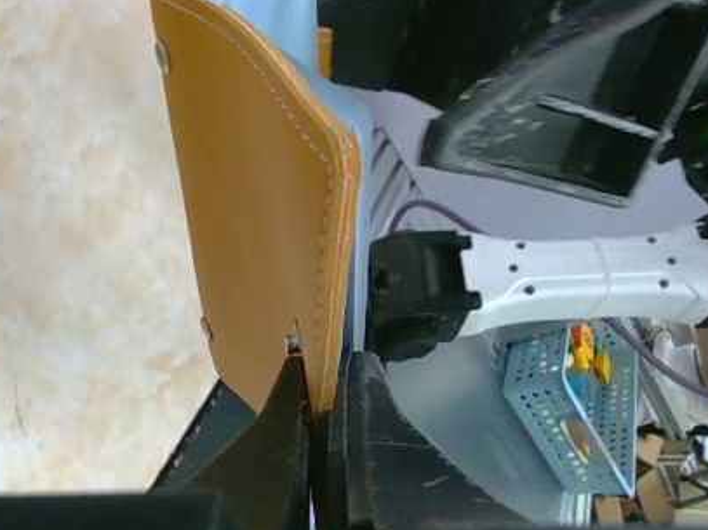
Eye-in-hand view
**Next: depth of point 686,504 minus depth of point 20,200. (in meters)**
approximately 2.521 m

**Which one is less deep in the scene, point 237,63 or point 397,119?**
point 237,63

**Distance between point 686,504 and point 679,470 please
(in meters)**
approximately 0.171 m

**For this image, determine the depth of point 51,337. (in meters)**
approximately 0.432 m

**Please report the distance between the lens and point 679,470. (in meters)**
approximately 3.098 m

